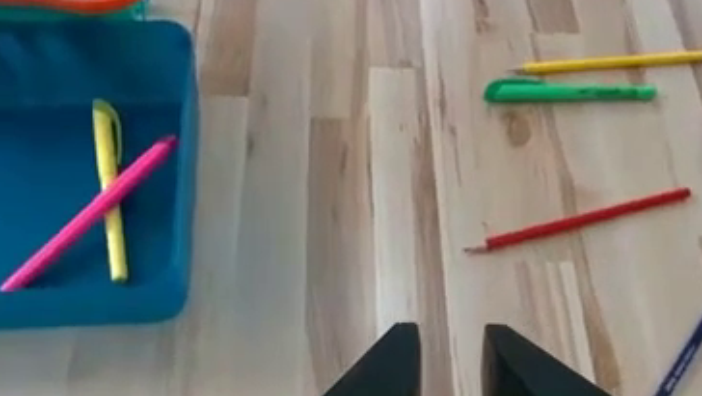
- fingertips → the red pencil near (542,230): 33.3 cm
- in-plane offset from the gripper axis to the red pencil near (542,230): right by 8.4 cm, down by 8.1 cm
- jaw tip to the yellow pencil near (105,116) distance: 39.6 cm
